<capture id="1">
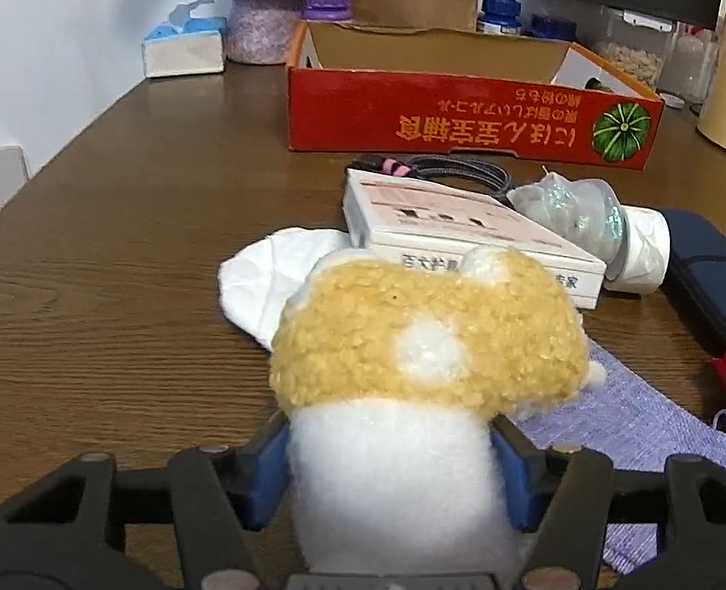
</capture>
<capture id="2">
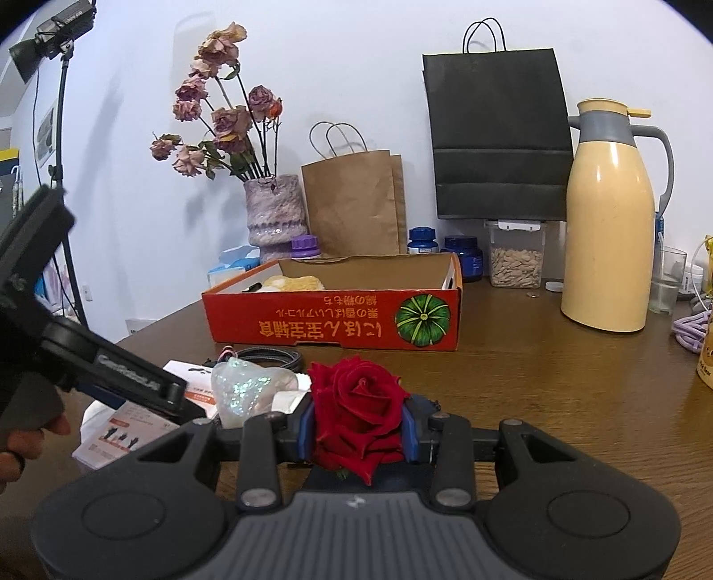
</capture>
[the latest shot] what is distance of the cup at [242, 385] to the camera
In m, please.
0.221
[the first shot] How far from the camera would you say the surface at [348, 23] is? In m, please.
0.644
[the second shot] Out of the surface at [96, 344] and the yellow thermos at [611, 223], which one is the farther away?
yellow thermos at [611, 223]
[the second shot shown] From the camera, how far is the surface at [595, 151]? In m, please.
0.305
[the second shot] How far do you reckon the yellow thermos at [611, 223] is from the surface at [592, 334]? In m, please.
0.147
